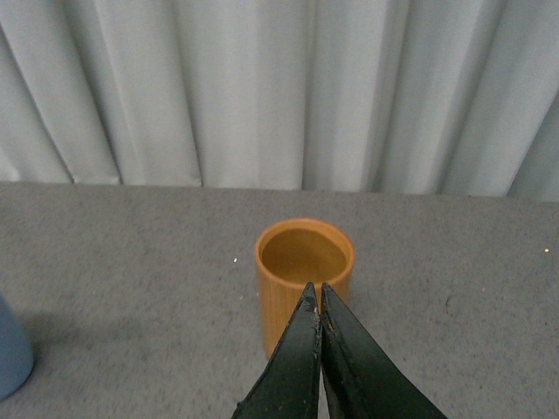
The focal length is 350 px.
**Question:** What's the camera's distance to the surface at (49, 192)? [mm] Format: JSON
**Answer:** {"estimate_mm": 575}

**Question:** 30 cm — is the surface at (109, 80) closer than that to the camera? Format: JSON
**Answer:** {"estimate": false}

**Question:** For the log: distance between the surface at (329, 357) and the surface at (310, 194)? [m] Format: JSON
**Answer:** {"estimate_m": 0.502}

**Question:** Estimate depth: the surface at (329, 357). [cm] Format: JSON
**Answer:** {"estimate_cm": 8.1}

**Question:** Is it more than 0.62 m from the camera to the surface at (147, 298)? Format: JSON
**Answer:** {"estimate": false}

